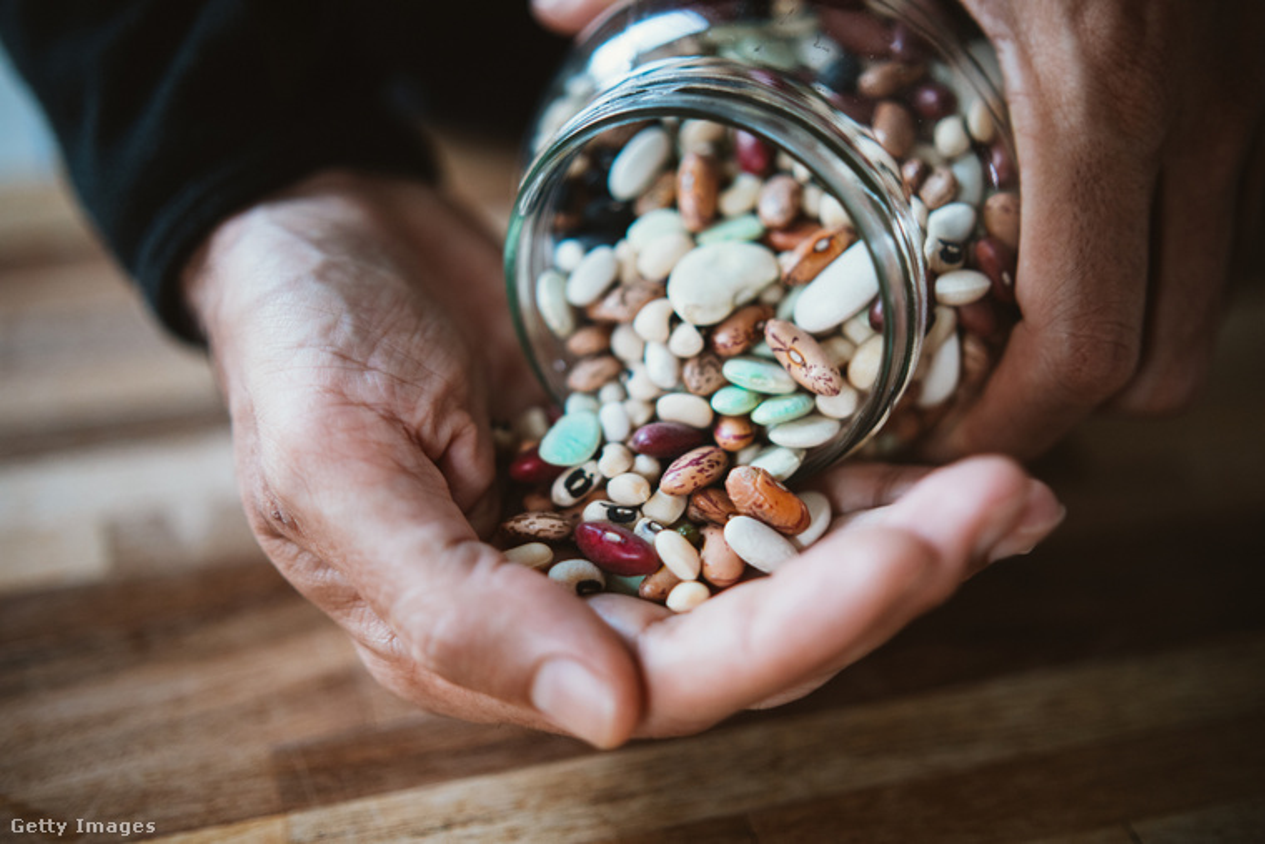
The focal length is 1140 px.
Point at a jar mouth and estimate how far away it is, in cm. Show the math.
Location: (791, 134)
Edge pixels: (551, 140), (924, 267)
Span in pixels = √((924 - 551)² + (267 - 140)²) = 394 px
True span ≈ 7.1 cm
Distance from the camera = focal length × true span / span in pixels = 1140 × 7.1 / 394 = 20.5 cm
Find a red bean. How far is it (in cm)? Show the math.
Location: (615, 548)
Edge pixels: (576, 531), (658, 566)
Span in pixels = √((658 - 576)² + (566 - 531)²) = 89 px
True span ≈ 1.6 cm
Distance from the camera = focal length × true span / span in pixels = 1140 × 1.6 / 89 = 20.5 cm
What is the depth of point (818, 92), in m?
0.21
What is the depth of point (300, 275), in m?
0.23
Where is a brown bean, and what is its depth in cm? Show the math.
Location: (766, 500)
Edge pixels: (729, 475), (808, 526)
Span in pixels = √((808 - 729)² + (526 - 475)²) = 94 px
True span ≈ 1.7 cm
Distance from the camera = focal length × true span / span in pixels = 1140 × 1.7 / 94 = 20.6 cm
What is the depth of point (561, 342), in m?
0.25
